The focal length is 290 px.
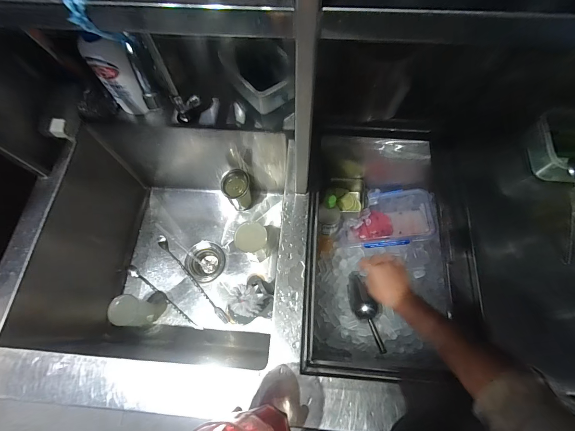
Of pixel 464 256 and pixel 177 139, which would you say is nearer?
pixel 464 256

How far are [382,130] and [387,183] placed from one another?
257 mm

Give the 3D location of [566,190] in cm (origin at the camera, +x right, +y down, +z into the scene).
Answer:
(49.1, -4.4, 51.6)

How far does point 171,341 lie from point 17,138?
57.8 centimetres

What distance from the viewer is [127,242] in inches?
32.55

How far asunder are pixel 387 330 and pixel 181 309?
0.538m

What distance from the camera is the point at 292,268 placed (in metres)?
0.511

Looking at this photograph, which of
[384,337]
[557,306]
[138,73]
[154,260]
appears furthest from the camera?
[154,260]

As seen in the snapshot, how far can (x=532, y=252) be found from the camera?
61.5cm

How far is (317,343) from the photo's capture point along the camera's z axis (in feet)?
2.549

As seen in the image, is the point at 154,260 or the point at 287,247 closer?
the point at 287,247

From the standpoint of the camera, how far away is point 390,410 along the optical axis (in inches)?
17.19

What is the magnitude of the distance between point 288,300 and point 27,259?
47.5 cm

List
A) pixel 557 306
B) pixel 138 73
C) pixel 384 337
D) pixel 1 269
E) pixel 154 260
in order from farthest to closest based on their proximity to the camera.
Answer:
pixel 154 260 > pixel 384 337 > pixel 557 306 > pixel 1 269 > pixel 138 73

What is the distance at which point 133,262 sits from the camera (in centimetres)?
82.7

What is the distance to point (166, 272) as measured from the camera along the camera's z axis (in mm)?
811

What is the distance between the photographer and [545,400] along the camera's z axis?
0.309 m

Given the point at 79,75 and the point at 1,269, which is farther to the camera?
the point at 79,75

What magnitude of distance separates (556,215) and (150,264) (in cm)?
93.4

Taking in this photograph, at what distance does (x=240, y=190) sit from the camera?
0.770 meters

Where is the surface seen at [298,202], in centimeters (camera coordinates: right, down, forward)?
(2.1, -2.4, 55.4)

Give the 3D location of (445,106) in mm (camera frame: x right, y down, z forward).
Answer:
(317, -219, 586)

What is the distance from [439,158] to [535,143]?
166 millimetres
